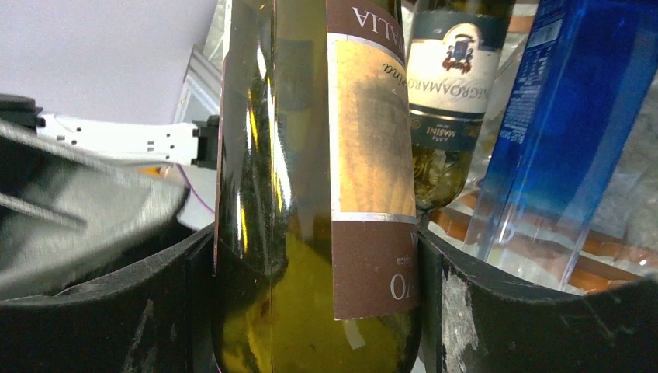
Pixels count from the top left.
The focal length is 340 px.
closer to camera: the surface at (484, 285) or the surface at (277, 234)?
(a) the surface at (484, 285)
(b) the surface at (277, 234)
a
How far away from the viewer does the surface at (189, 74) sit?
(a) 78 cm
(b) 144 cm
a
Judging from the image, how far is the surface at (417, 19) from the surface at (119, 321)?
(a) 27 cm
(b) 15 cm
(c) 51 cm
a
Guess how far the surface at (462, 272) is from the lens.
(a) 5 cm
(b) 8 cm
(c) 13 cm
b
